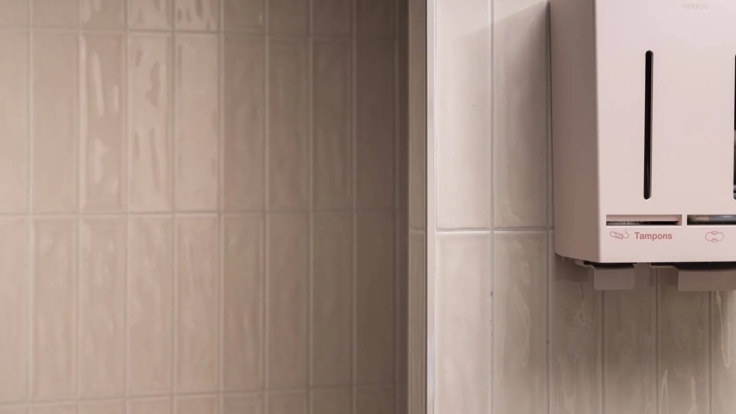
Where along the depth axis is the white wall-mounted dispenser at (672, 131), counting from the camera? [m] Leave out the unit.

1.74

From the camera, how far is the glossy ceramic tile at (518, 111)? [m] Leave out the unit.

1.83

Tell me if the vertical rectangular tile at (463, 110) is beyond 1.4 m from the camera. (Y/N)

Y

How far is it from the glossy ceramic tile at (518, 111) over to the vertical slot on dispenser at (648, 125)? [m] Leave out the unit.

0.17

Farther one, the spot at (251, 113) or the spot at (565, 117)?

spot at (251, 113)

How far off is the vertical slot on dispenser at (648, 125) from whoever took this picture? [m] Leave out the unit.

1.75

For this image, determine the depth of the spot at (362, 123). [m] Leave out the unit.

2.29

